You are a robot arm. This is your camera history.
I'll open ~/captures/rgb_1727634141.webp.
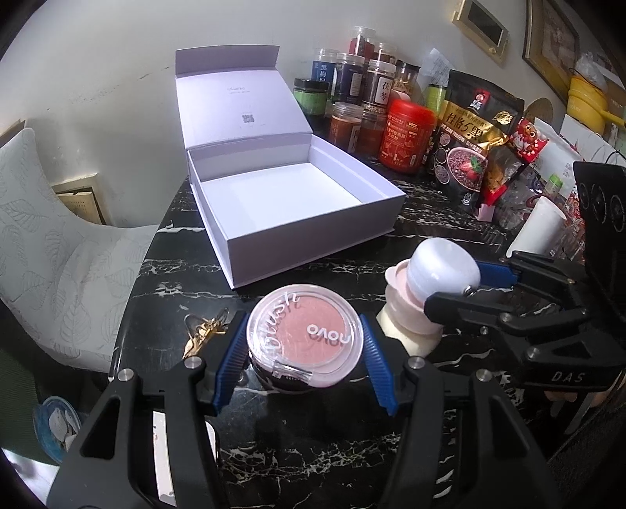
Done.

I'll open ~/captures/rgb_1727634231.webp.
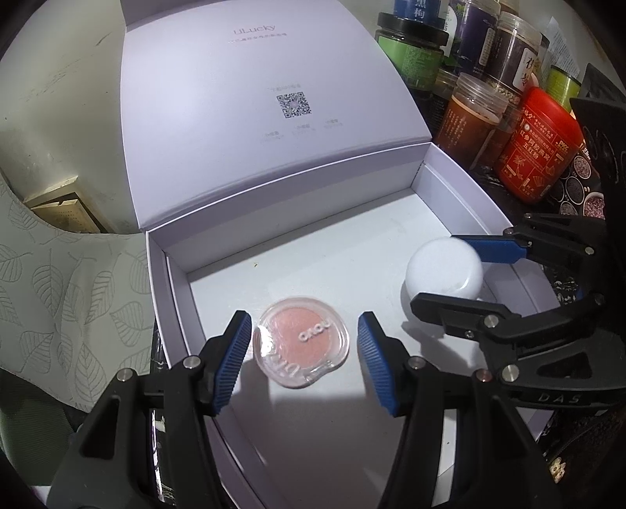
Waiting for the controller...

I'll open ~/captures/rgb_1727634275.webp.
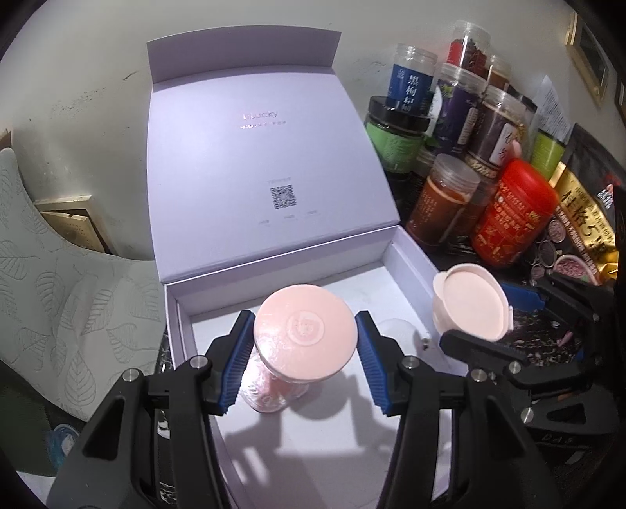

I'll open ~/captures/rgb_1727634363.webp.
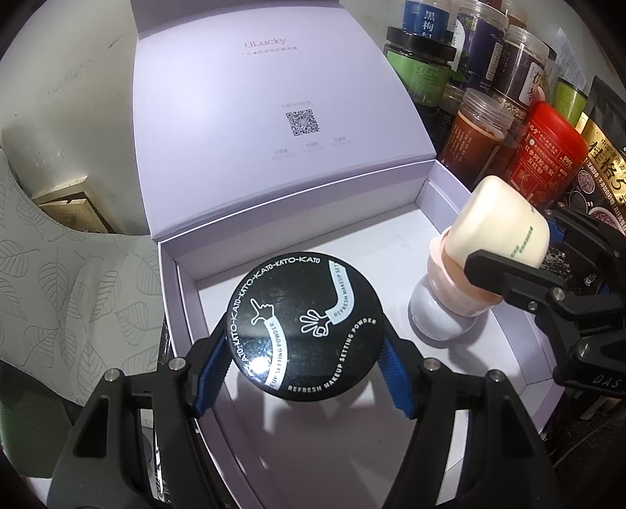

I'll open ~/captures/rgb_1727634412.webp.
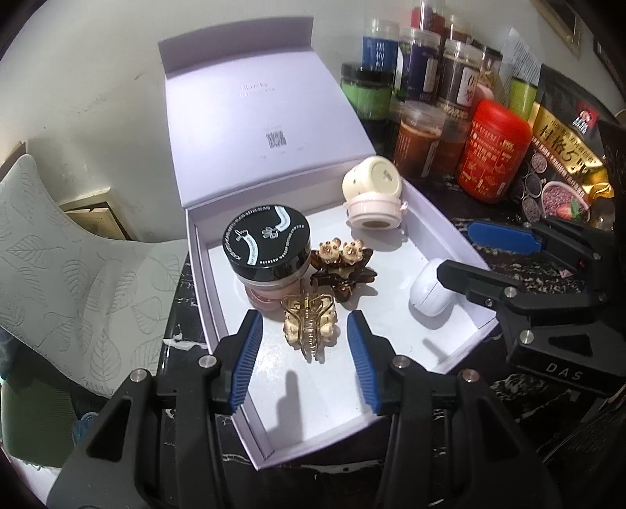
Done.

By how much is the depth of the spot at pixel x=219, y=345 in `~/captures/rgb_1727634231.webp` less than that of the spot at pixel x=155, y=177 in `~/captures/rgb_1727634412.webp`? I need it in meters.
0.427 m
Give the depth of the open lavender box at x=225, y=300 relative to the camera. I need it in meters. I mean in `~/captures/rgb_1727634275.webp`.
0.206 m
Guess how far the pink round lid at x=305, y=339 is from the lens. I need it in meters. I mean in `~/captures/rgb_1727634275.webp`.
0.106 m
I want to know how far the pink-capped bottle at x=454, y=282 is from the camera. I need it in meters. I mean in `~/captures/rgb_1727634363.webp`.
0.113 m
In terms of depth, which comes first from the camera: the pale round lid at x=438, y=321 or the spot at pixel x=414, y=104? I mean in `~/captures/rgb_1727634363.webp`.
the pale round lid at x=438, y=321
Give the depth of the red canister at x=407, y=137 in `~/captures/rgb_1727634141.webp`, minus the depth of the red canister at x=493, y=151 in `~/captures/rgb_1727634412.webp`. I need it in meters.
0.179 m
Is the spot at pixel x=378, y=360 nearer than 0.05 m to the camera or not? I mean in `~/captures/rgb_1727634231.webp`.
no
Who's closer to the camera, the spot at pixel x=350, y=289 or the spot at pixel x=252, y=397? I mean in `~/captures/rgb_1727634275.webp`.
the spot at pixel x=252, y=397
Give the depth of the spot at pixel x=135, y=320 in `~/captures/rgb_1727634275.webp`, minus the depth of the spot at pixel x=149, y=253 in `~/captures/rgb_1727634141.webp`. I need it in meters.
0.219 m
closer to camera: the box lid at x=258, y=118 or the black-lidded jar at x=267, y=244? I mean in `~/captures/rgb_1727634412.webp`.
the black-lidded jar
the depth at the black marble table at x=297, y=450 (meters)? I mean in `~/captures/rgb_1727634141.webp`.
0.125 m
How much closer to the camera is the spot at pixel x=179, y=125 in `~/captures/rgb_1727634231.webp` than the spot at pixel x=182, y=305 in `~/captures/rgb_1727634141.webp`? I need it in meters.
0.079 m
